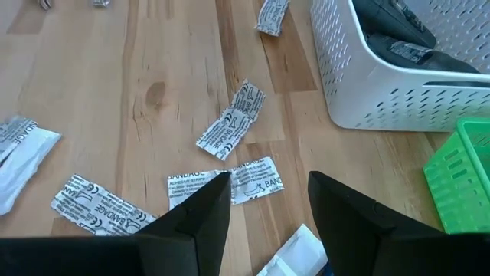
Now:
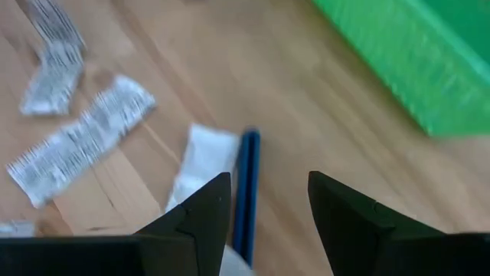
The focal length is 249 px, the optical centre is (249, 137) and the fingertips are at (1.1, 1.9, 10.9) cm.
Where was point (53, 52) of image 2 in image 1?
[234, 114]
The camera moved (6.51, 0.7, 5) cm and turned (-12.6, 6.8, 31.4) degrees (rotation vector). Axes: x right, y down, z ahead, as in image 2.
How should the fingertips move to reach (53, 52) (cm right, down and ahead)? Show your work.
Match in image 1: (234, 114)
Lens distortion: small
Corrected for the turn = (234, 114) rotated by (12.6, -6.8, -31.4) degrees = (178, 79)
Disparity in x = 178 − 53 = 125 px
Pixels from centre = 178 − 249 = -71 px
Depth = (focal length × move right − pixels from centre × move ahead) / disparity = (249 × 6.51 − (-71) × 5) / 125 = (1620.99 − (-355)) / 125 = 1975.99 / 125 = 15.8 cm
Right of the camera ≈ -12.6 cm
Down from the camera ≈ -5.5 cm
From the fingertips = (right, down, depth) − fingertips = (-12.6, -5.5, 15.8) − (1.1, 1.9, 10.9) = (-13.7, -7.4, 4.9) cm
Between the fingers? no
